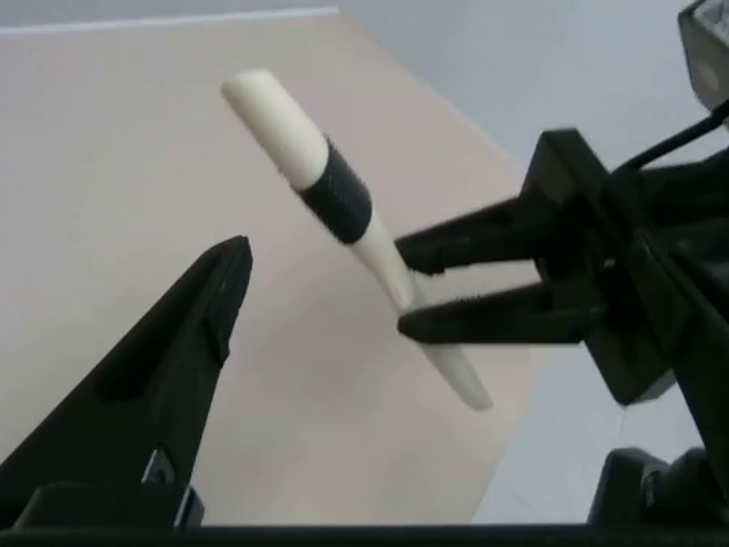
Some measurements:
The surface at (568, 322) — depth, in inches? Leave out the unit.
7
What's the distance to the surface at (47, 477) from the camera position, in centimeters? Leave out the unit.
7
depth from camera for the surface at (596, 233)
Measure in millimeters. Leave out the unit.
174
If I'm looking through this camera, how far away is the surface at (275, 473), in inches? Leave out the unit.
14
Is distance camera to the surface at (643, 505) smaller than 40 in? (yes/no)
yes
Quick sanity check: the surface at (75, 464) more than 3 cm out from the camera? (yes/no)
yes
